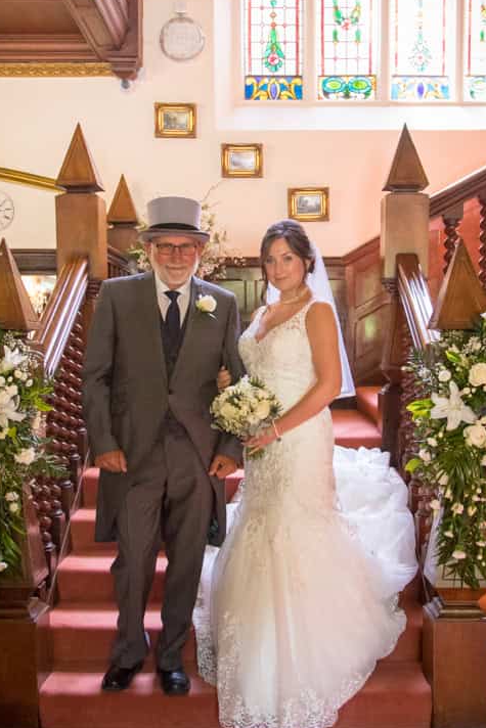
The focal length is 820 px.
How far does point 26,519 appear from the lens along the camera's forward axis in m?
3.26

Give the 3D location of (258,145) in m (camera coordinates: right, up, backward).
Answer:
(0.14, 1.99, -7.35)

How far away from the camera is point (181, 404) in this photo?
10.4 ft

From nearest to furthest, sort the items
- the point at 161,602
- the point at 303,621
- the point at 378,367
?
the point at 303,621, the point at 161,602, the point at 378,367

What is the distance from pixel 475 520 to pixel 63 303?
85.7 inches

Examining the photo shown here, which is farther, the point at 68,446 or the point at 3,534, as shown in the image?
the point at 68,446

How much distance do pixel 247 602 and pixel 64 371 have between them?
1527 mm

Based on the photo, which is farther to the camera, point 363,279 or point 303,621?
point 363,279

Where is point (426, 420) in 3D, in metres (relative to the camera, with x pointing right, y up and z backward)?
(0.71, -0.22, -3.22)

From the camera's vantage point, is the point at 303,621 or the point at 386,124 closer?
the point at 303,621

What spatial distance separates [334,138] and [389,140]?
1.66ft

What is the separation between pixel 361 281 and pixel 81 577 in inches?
164

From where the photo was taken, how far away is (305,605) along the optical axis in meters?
3.16

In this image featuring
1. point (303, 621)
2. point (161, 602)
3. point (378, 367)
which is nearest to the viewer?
point (303, 621)

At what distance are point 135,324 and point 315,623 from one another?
1.32 meters

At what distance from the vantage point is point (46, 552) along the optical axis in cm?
362

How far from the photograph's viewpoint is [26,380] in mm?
3121

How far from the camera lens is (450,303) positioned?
323 centimetres

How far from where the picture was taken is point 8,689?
128 inches

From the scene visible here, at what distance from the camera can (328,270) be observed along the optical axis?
729cm

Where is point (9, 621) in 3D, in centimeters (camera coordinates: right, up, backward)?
(-92, -101, -327)

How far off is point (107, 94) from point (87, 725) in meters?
5.61

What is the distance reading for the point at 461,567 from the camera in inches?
128
